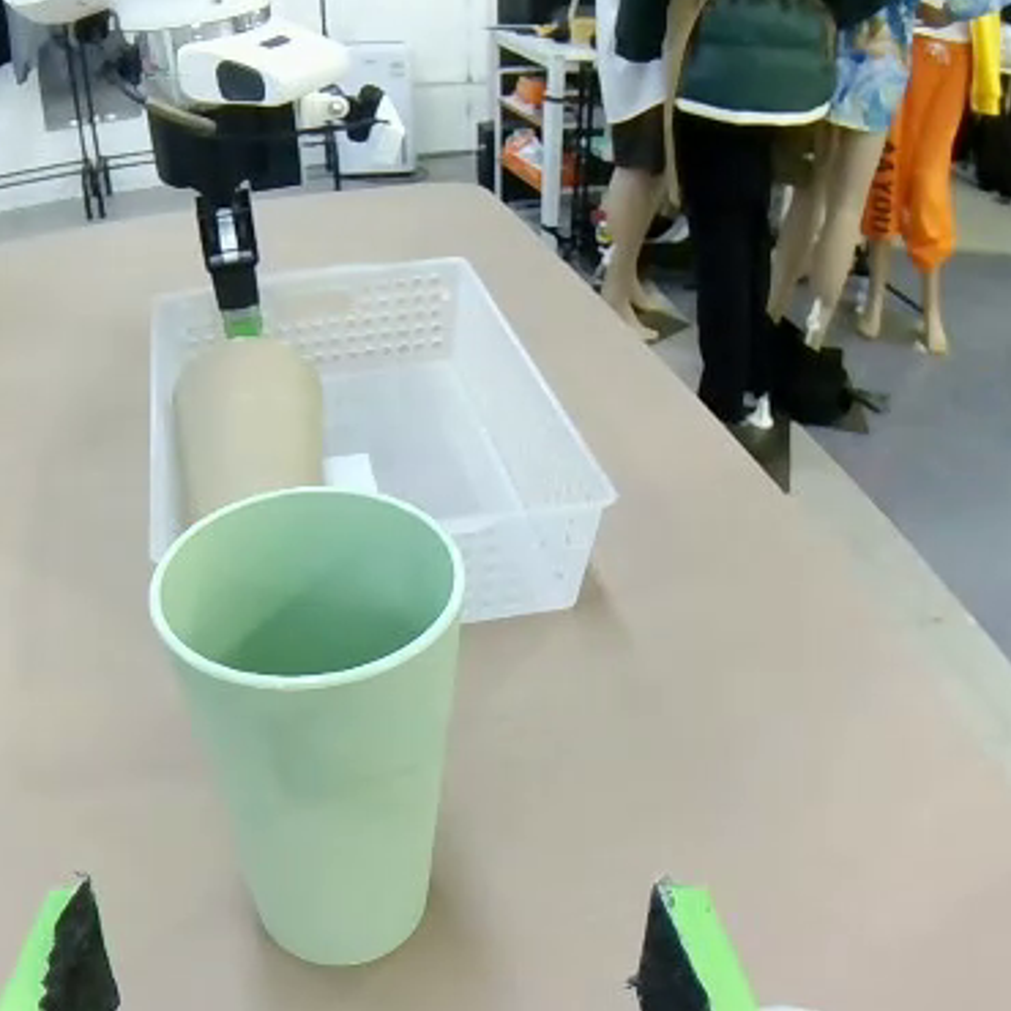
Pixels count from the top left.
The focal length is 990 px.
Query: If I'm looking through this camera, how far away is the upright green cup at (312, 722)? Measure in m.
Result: 0.249
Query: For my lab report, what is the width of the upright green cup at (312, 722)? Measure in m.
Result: 0.069
